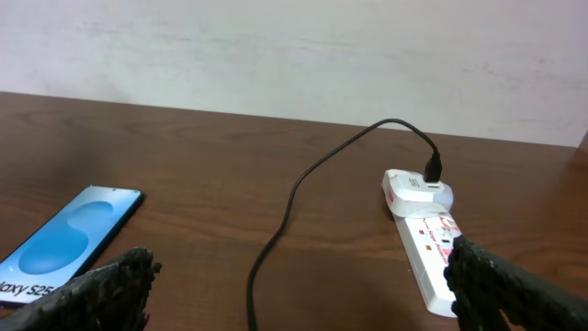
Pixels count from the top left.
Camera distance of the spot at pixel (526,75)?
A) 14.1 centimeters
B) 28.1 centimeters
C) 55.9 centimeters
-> C
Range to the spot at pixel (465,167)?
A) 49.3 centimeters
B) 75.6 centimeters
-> A
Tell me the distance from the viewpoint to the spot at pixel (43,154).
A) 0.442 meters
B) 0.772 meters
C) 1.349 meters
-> A
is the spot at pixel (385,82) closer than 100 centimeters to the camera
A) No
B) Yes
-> B
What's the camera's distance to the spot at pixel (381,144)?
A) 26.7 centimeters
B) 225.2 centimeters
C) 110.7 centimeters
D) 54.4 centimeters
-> D
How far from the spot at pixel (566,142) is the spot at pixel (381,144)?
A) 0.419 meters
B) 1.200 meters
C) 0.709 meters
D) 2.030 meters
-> A
